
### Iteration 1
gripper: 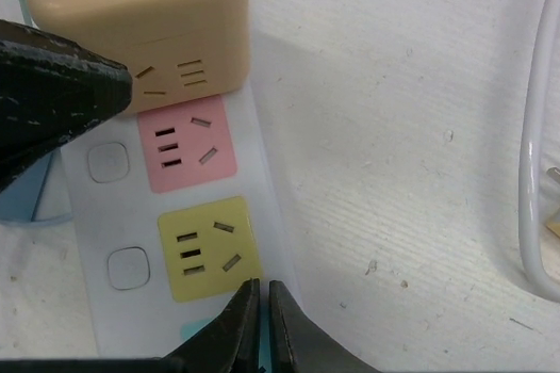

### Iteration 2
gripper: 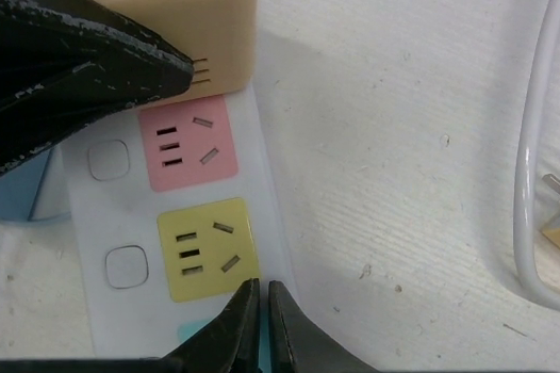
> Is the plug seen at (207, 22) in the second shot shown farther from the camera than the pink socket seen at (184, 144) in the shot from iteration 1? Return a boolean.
False
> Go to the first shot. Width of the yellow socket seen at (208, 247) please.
3.3 cm
